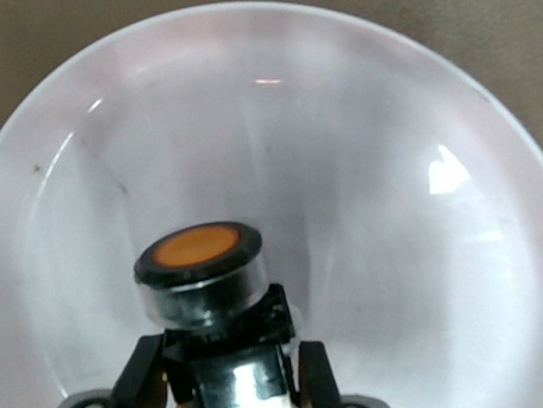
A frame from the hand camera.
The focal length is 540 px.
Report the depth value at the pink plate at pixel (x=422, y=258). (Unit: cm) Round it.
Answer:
About 16 centimeters.
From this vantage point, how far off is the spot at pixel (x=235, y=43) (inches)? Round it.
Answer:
About 6 inches.
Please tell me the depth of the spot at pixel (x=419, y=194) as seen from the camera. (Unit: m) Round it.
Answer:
About 0.15 meters.
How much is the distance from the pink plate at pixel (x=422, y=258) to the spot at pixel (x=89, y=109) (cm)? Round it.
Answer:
About 11 centimeters.
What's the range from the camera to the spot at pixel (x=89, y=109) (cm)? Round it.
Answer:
About 16 centimeters.
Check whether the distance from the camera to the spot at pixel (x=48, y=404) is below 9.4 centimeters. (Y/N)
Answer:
N.
